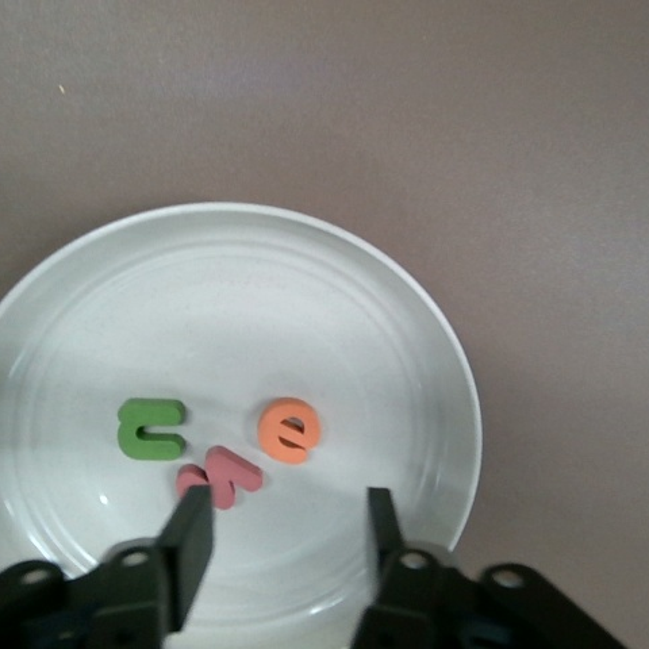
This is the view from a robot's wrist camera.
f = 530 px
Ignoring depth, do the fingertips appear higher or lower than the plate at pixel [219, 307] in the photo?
The fingertips are lower in the photo.
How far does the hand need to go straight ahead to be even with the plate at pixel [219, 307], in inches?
Something like 1.9 in.
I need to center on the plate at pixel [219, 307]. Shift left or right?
Left, no doubt.
